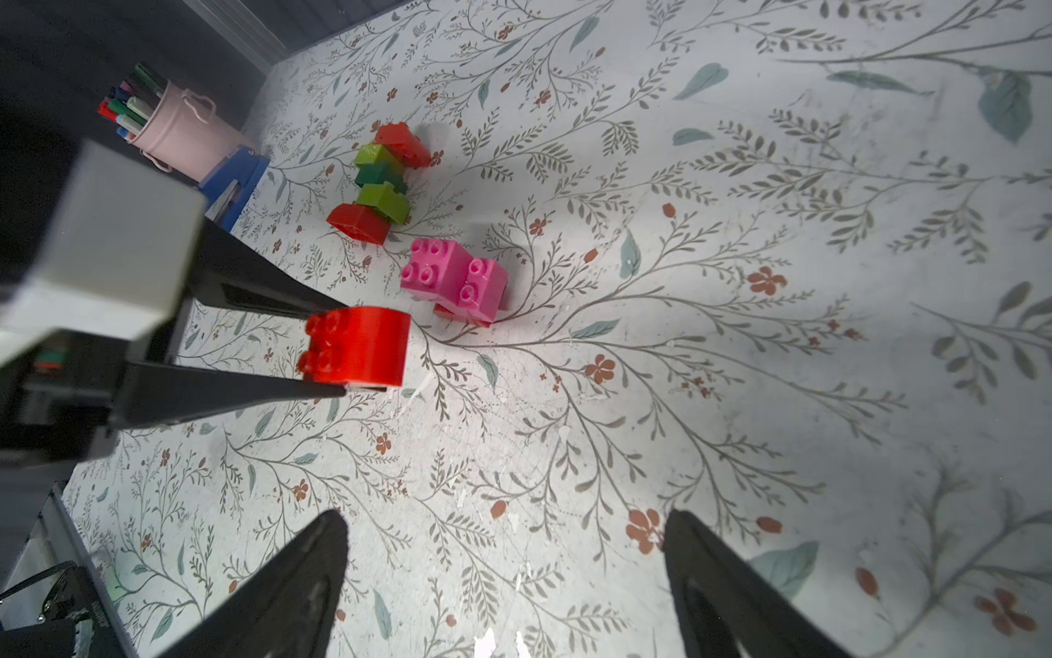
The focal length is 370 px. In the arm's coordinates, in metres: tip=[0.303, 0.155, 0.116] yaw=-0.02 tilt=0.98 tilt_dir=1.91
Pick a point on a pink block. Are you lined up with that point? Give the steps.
Pink block: pixel (487, 277)
Spot straight below the gripper: (611, 520)
Error right in the image ≈ -0.050 m
Error up in the image ≈ 0.120 m
Image right, in the arm's axes = (cos(yaw), sin(yaw)) = (cos(-0.02), sin(-0.02)) = (1.000, -0.020)
Image up, in the arm's axes = (-sin(yaw), cos(yaw)) = (0.020, 1.000)
Move = error right × image right + error up × image up = -0.050 × (1.000, -0.020) + 0.120 × (0.020, 1.000) = (-0.048, 0.121) m
New position = tip + move = (0.303, 0.155) + (-0.048, 0.121) = (0.255, 0.276) m
Distance to move = √((-0.048)² + 0.121²) = 0.130 m
Lined up (within 0.02 m)? 0.130 ≥ 0.02, so no
